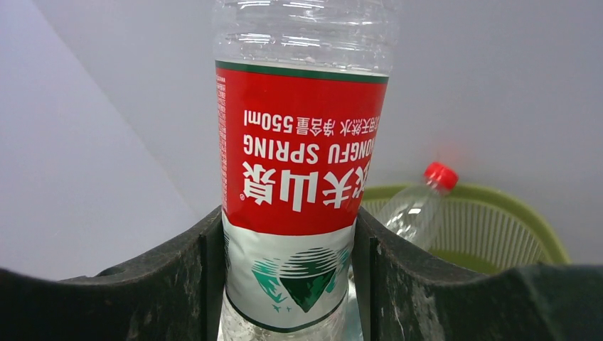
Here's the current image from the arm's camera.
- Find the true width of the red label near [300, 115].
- 5.1 centimetres or so.
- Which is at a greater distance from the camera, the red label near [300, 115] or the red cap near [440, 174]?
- The red cap sits farther back.
